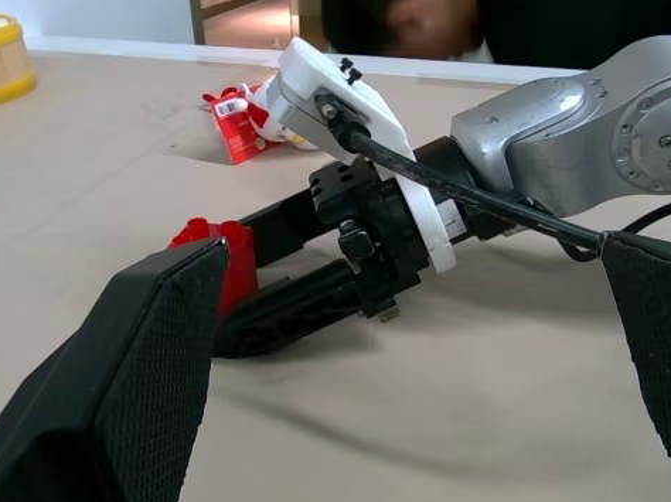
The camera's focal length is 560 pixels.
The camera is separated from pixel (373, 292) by 22.4cm.
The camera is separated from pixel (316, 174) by 25.7cm.
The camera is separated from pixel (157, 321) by 7.3cm.
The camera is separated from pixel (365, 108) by 20.3cm.
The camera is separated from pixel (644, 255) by 8.4cm.
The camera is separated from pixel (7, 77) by 58.4cm.
